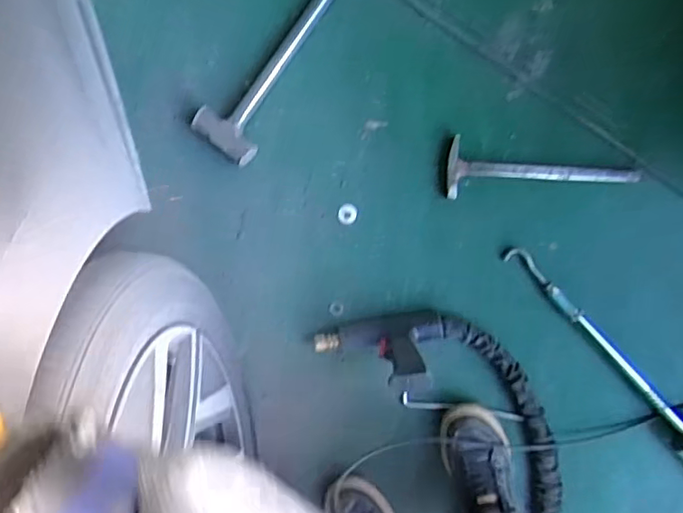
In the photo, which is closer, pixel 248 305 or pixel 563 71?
pixel 563 71

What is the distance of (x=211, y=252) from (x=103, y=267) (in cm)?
43.5

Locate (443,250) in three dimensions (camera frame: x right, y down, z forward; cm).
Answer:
(16.8, -1.0, 97.0)

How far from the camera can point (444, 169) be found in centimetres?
93.3

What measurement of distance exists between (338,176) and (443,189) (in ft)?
0.566

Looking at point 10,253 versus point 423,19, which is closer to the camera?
point 10,253

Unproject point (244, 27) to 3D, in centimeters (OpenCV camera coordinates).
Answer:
(-15.7, -37.1, 95.2)

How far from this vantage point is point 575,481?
1044 millimetres

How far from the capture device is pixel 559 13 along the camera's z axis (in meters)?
0.901

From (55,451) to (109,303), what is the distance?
1.120 feet

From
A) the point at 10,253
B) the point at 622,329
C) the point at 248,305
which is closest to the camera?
the point at 10,253

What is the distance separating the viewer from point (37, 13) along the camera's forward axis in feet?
1.649

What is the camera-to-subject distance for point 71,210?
46.6 cm

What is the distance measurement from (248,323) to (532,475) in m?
0.537

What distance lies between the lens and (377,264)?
0.988 m

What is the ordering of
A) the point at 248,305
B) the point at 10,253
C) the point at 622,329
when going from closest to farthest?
the point at 10,253 → the point at 248,305 → the point at 622,329

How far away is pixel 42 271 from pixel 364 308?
63.9cm

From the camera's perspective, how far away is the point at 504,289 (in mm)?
956

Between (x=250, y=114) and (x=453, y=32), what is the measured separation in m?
0.351

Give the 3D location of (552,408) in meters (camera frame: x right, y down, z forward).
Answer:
(0.350, 0.253, 0.976)

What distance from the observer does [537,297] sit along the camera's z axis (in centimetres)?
93.9

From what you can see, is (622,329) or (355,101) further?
(622,329)

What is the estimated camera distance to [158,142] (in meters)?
0.975
